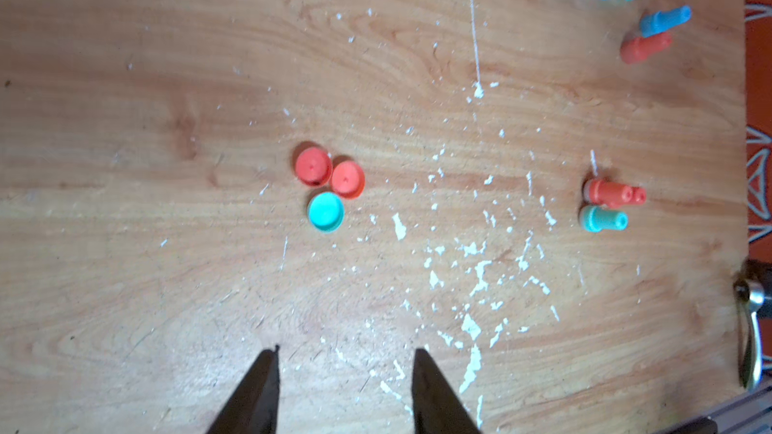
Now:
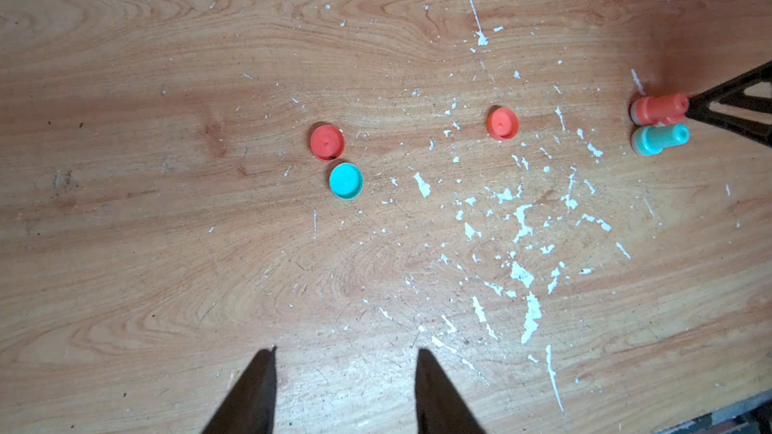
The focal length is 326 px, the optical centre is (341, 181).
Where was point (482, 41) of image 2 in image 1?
[478, 93]
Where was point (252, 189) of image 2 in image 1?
[221, 203]
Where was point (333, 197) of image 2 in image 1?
[309, 226]
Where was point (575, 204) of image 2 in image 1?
[526, 265]
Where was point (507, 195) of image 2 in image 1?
[472, 249]
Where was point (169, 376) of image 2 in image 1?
[82, 411]
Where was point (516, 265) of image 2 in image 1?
[468, 317]
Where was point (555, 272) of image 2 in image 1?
[499, 327]
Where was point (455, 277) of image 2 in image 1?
[413, 324]
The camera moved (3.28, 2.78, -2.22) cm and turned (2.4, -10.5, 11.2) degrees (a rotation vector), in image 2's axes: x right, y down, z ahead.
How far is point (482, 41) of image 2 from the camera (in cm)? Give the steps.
Match in image 1: (478, 93)
Lens distortion: small, but non-square pixels can throw off triangulation
Depth: about 29.5 cm
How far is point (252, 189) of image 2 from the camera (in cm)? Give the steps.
Match in image 1: (221, 203)
Lens distortion: small
Corrected for the turn = (221, 203) rotated by (-2.4, 10.5, -11.2) degrees = (292, 232)
Shift in y = 232 - 189 = 43 px
Pixels from centre = 232 - 181 = 51 px
Depth = (focal length * move down - pixels from centre * move ahead) / shift = (326 * 2.78 - 51 * (-2.22)) / 43 = (906.28 - (-113.22)) / 43 = 1019.5 / 43 = 23.7 cm
